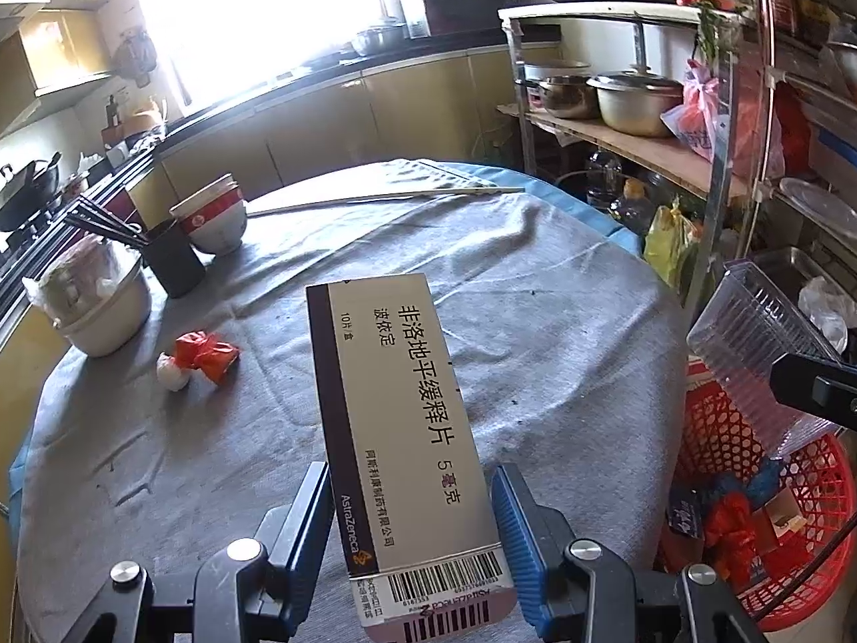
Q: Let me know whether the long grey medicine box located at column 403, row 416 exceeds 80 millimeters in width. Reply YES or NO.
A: NO
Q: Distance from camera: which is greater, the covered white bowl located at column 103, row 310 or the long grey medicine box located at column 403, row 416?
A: covered white bowl
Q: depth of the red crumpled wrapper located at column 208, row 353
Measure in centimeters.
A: 36.8
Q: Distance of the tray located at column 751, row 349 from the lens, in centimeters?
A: 11.4
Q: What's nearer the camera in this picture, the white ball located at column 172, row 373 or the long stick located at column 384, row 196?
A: white ball
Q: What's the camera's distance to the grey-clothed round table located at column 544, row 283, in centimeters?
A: 37.4
